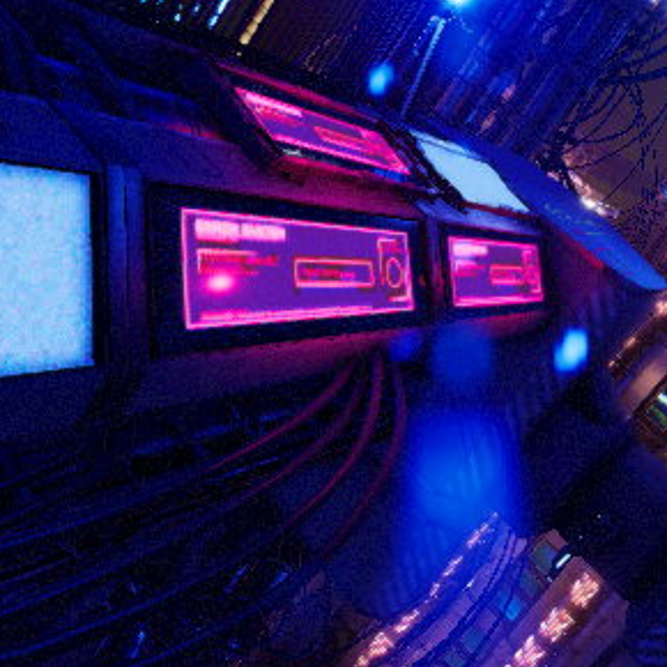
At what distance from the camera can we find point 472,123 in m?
24.4

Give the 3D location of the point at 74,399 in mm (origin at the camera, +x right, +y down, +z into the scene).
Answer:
(-1703, 379, 5607)

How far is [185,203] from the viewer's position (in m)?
6.35

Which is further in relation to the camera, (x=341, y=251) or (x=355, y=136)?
(x=355, y=136)

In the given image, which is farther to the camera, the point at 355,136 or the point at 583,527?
the point at 583,527

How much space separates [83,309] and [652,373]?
27.0 m

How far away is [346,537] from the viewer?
6031 millimetres

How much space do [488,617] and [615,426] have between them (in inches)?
786

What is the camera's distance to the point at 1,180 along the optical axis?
5.09 metres

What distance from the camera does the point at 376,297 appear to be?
8.70m

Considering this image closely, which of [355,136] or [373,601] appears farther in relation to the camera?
[373,601]

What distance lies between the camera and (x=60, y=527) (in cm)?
481

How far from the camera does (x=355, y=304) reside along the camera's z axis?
27.4 ft

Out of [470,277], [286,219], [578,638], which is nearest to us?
[286,219]

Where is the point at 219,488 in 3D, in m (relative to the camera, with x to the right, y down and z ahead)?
(-1.51, 2.11, 11.70)

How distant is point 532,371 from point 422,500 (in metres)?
4.16

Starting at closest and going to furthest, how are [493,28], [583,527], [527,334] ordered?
[527,334], [583,527], [493,28]

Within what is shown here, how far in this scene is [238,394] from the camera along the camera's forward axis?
12.6 m

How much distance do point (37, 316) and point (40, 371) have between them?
1.17 ft

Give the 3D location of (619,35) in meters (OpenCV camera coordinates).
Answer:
(9.13, -9.47, 21.16)

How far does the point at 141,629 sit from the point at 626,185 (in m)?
63.2

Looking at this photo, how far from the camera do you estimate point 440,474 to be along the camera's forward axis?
15.6 metres

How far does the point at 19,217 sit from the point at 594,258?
10705mm
